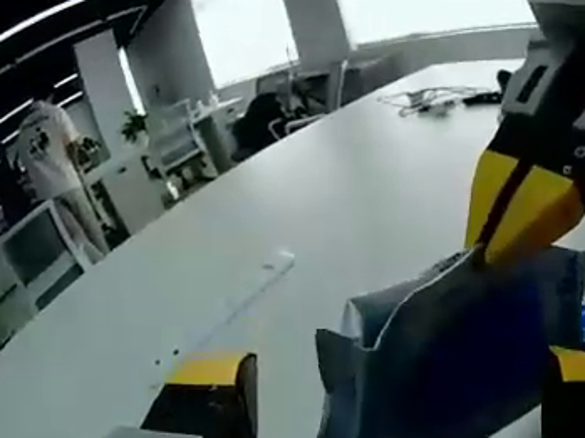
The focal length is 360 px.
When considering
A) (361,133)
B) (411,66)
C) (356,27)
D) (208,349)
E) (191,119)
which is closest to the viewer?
(208,349)

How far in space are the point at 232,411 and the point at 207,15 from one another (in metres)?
4.459

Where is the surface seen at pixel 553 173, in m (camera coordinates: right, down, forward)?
(0.098, -0.017, 0.108)

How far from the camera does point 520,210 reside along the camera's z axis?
0.369ft

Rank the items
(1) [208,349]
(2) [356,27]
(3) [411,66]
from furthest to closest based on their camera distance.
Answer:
(2) [356,27], (3) [411,66], (1) [208,349]

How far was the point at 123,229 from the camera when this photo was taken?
9.507ft

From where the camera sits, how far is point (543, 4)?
0.112m

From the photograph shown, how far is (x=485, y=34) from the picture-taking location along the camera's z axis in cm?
176.3

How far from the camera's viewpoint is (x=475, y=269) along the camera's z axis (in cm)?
12.1

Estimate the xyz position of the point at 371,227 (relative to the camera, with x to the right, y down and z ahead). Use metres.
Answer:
(0.122, 0.013, 0.540)

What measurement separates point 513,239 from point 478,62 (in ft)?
5.785

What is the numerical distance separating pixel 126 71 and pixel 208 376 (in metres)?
6.116

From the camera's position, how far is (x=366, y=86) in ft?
7.020

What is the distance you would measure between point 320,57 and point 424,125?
7.437ft

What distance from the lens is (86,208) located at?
7.675 ft

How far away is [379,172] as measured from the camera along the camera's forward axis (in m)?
0.710

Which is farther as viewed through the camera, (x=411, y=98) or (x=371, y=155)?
(x=411, y=98)

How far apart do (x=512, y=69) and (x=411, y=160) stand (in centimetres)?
94.2

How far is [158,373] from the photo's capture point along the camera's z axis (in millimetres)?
430

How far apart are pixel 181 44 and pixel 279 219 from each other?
14.700ft

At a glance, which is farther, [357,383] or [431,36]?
[431,36]

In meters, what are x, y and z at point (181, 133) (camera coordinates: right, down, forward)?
(-1.035, -0.742, 3.059)

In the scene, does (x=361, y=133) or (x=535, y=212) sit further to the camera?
(x=361, y=133)
